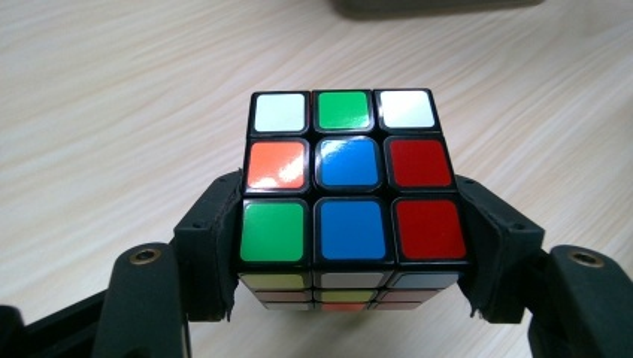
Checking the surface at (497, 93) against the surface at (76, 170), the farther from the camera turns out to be the surface at (497, 93).
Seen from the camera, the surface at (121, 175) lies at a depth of 7.0 in.
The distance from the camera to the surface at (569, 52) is 9.5 in.
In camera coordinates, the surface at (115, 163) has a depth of 7.2 in.
